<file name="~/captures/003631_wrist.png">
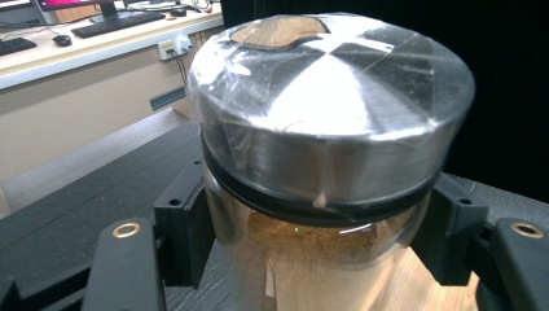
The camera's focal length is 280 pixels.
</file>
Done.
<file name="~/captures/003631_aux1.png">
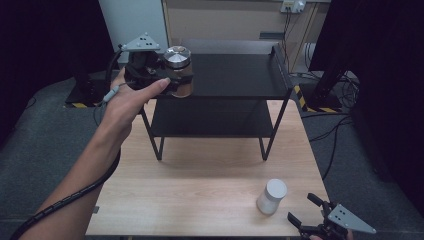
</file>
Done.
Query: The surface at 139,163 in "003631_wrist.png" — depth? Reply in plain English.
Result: The surface at 139,163 in "003631_wrist.png" sits about 23.9 cm away.
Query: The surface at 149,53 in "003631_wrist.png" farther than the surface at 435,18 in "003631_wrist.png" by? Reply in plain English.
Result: It's 45.5 cm deeper.
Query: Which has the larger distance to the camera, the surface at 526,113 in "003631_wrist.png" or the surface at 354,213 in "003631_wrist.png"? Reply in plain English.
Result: The surface at 526,113 in "003631_wrist.png", it's more distant.
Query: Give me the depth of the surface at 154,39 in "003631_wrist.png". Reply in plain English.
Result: About 134.5 cm from the camera.
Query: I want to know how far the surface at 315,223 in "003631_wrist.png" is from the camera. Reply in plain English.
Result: It's 6.1 cm away.
